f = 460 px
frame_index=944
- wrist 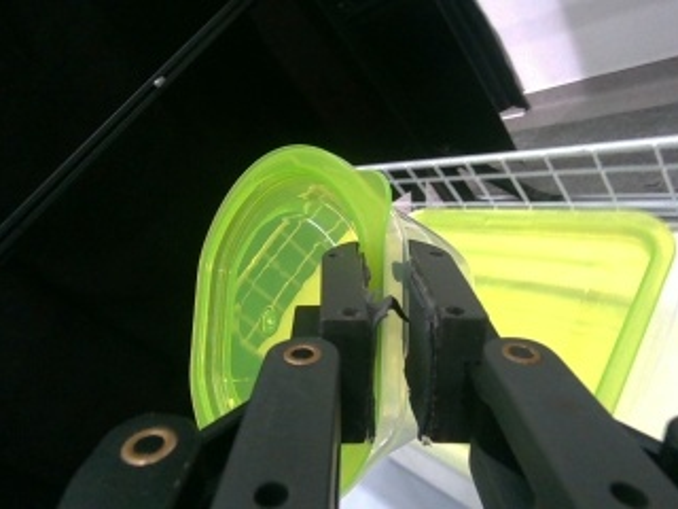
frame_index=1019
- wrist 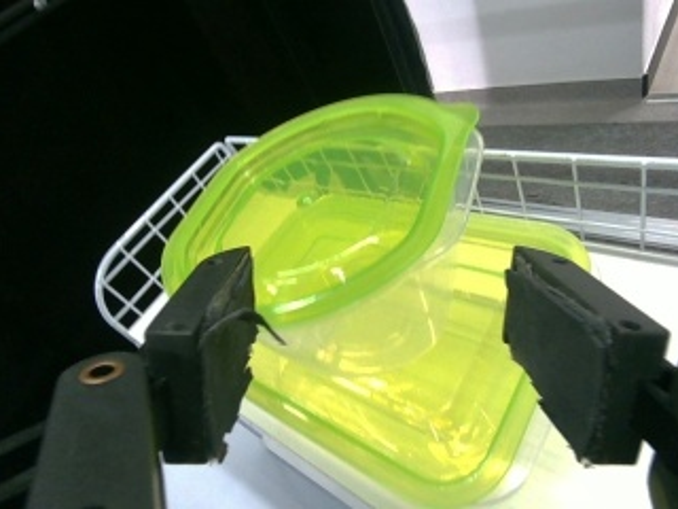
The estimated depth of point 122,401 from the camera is 6.5 centimetres.
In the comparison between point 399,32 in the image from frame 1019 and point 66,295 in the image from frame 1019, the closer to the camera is point 66,295 in the image from frame 1019.
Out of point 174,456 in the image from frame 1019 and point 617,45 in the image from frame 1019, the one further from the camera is point 617,45 in the image from frame 1019.
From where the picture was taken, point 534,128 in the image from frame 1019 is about 161.0 centimetres away.
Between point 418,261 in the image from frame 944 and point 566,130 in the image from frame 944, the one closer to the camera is point 418,261 in the image from frame 944.
